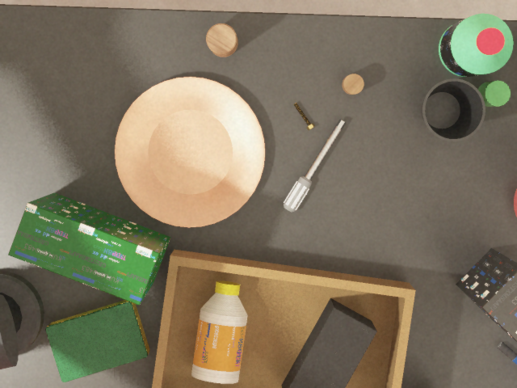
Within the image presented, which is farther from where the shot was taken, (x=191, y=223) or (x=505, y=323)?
(x=191, y=223)

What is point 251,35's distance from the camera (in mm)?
1717

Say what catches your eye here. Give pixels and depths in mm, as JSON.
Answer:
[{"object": "cup", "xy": [453, 110], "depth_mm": 1718}]

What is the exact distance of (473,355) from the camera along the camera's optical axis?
5.708 feet

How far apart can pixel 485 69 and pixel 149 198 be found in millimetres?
447

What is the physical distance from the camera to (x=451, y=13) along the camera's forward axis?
242.1 cm

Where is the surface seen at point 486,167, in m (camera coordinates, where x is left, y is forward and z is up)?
(-0.287, 1.726, 0.033)

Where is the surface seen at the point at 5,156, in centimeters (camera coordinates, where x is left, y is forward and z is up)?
(31.9, 172.7, 4.7)

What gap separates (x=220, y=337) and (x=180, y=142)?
0.818 ft

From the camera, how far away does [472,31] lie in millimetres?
1564

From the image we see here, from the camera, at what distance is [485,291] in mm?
1571

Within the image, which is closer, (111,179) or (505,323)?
(505,323)

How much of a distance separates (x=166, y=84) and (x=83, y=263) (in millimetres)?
285

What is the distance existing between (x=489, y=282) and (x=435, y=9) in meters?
0.933

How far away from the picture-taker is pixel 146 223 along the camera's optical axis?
173.1cm

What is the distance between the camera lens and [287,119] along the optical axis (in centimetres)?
172.3

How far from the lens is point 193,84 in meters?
1.705
